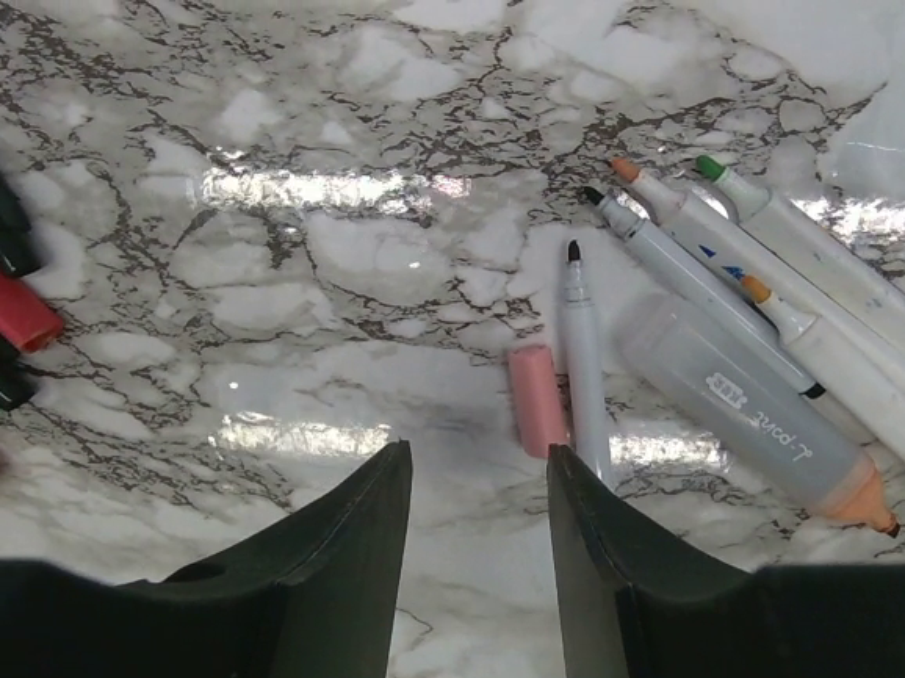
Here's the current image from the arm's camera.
fingertip distance (the red pen at x=28, y=324): 4.9 inches.
